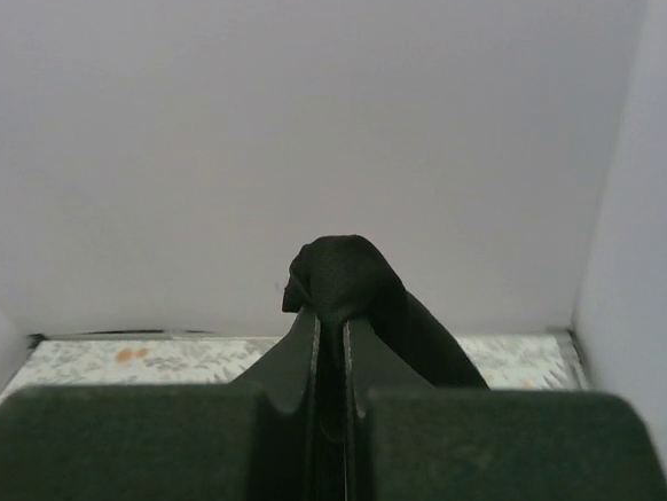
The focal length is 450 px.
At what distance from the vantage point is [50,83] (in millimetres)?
656

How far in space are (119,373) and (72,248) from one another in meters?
0.27

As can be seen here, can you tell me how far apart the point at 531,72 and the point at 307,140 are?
1.022 ft

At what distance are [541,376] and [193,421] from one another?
0.83 m

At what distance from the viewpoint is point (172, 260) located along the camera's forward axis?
0.86 m

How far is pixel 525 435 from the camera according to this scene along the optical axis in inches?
1.24

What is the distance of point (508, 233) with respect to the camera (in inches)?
28.26

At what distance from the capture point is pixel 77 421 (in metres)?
0.03

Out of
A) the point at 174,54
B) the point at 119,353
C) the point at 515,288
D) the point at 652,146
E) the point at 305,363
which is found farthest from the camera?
the point at 119,353

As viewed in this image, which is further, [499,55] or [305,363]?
[499,55]

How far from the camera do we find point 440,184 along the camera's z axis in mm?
679

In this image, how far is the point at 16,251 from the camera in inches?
35.34

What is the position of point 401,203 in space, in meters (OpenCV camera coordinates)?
(0.108, -0.074, 0.711)

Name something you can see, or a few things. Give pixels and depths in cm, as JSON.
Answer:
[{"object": "black cloth", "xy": [350, 276], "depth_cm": 12.5}]

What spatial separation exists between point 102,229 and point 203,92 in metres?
0.36

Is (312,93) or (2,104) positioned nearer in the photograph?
(312,93)

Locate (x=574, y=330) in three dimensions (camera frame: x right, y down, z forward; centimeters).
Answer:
(43.8, 14.6, 80.8)

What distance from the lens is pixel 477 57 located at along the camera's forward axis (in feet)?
1.82
